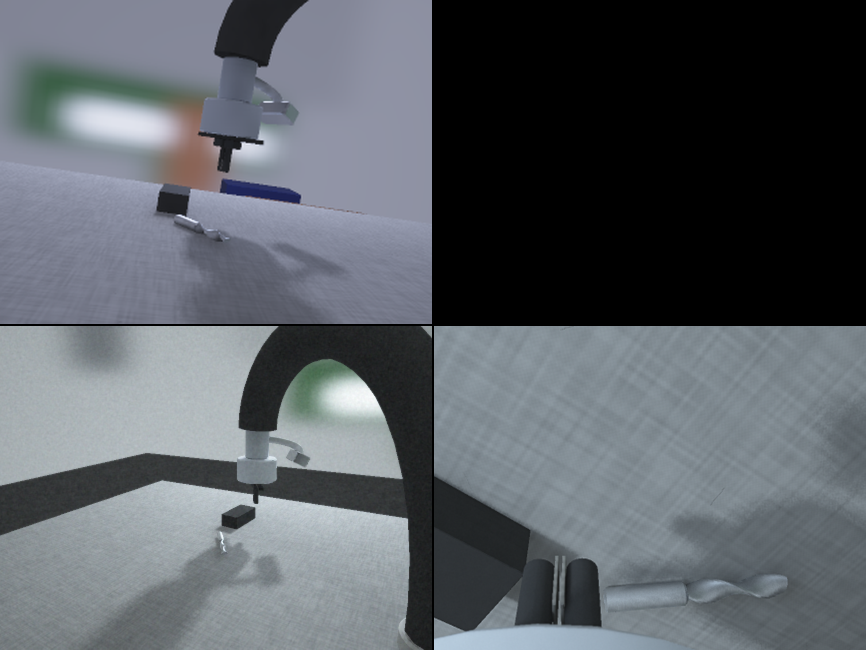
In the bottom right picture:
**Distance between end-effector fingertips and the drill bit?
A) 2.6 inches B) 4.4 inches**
B)

